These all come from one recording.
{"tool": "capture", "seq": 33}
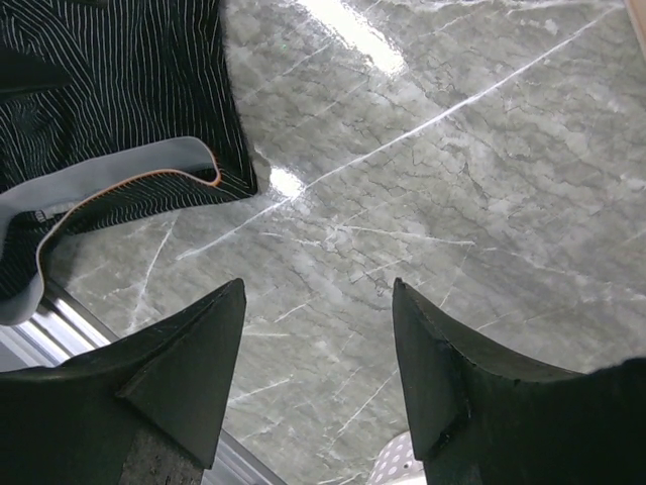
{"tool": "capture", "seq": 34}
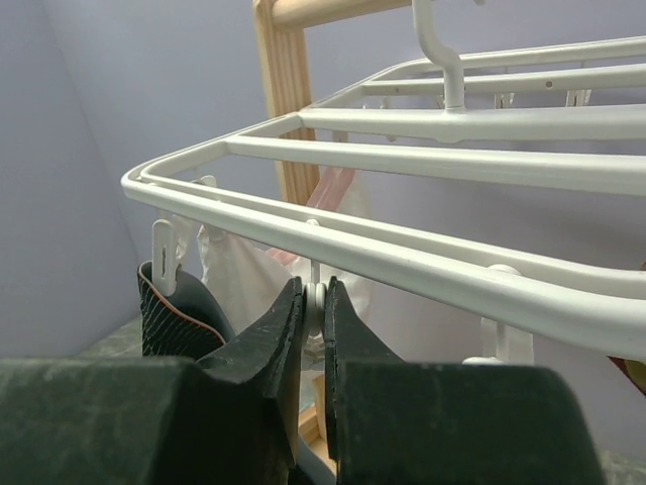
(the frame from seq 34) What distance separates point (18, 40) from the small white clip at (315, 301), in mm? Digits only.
922
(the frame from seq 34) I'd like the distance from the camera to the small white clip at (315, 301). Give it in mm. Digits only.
126
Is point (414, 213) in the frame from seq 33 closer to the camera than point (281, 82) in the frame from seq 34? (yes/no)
Yes.
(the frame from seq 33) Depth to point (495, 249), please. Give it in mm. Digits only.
262
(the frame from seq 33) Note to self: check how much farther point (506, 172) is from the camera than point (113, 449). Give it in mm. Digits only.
185
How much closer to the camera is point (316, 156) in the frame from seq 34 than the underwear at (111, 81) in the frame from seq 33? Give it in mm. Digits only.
57
